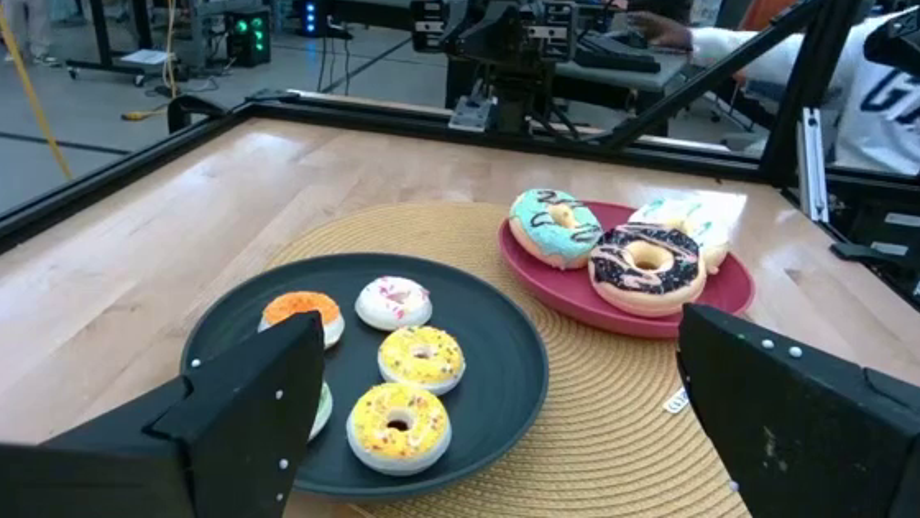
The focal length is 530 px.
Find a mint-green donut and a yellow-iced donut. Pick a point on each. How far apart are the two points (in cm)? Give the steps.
Mint-green donut: pixel (562, 240), depth ≈ 42.2 cm
Yellow-iced donut: pixel (419, 352), depth ≈ 30.0 cm
Gap across the image ≈ 12.3 cm
Depth gap = 42.2 − 30.0 = 12.2 cm
Distance = √(gap across the image² + depth gap²) = √(12.3² + 12.2²) = 17.3 cm
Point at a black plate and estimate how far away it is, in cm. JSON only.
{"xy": [493, 403], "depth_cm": 28.4}
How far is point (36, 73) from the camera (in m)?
3.976
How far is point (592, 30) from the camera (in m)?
1.227
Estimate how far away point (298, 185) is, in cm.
56.1
